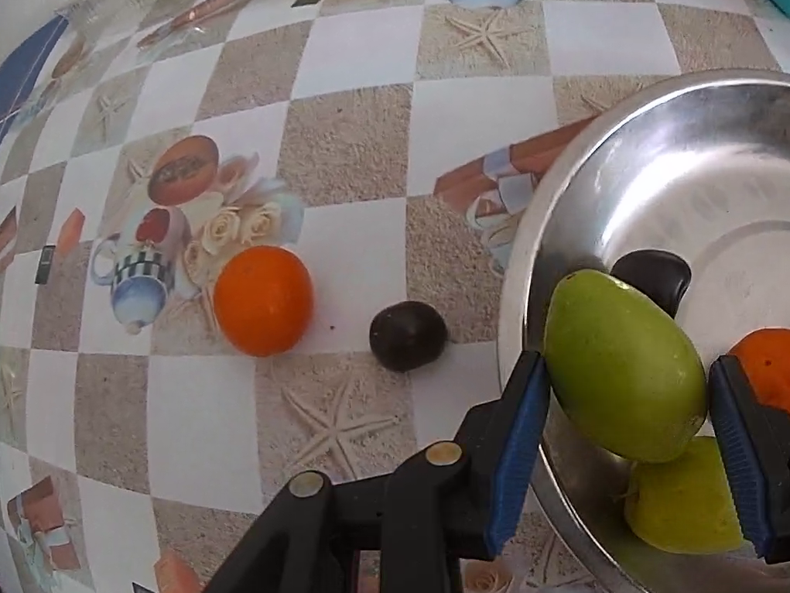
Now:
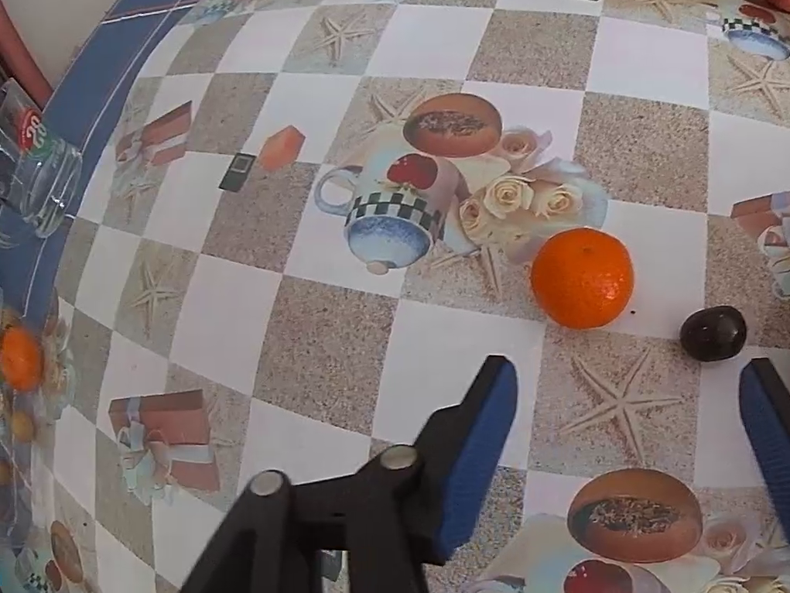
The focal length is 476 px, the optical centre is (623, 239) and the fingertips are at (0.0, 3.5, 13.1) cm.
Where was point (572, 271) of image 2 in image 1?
[238, 296]
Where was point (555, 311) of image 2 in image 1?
[238, 342]
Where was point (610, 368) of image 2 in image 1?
[317, 395]
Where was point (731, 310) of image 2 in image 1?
[408, 305]
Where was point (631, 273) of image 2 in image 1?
[308, 284]
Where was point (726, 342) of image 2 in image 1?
[409, 344]
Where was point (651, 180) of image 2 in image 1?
[347, 176]
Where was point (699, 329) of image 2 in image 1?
[374, 334]
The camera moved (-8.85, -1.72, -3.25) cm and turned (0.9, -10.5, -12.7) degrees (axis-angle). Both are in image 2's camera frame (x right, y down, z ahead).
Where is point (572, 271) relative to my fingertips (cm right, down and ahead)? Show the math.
Same point in image 1: (238, 296)
Lens distortion: too large to triangulate
Estimated depth ~ 17.2 cm
Right of the camera = (x - centre x) * depth / focal length = (572 - 623) * 17.2 / 476 = -1.8 cm
Down from the camera = (y - centre y) * depth / focal length = (271 - 239) * 17.2 / 476 = 1.2 cm
From the fingertips = (right, down, depth) - fingertips = (-1.8, 1.2, 17.2) - (0.0, 3.5, 13.1) = (-1.8, -2.3, 4.1) cm
Between the fingers? no
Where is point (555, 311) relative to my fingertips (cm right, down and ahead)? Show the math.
Same point in image 1: (238, 342)
Lens distortion: too large to triangulate
Estimated depth ~ 17.5 cm
Right of the camera = (x - centre x) * depth / focal length = (555 - 623) * 17.5 / 476 = -2.5 cm
Down from the camera = (y - centre y) * depth / focal length = (311 - 239) * 17.5 / 476 = 2.6 cm
From the fingertips = (right, down, depth) - fingertips = (-2.5, 2.6, 17.5) - (0.0, 3.5, 13.1) = (-2.5, -0.9, 4.4) cm
Between the fingers? no
